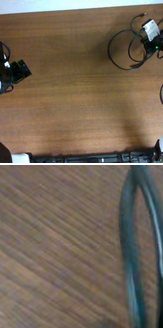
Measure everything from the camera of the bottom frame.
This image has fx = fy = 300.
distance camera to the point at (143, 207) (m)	0.154
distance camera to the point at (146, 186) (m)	0.155
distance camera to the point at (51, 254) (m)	0.152
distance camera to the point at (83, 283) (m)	0.147
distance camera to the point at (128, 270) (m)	0.146
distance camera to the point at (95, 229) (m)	0.153
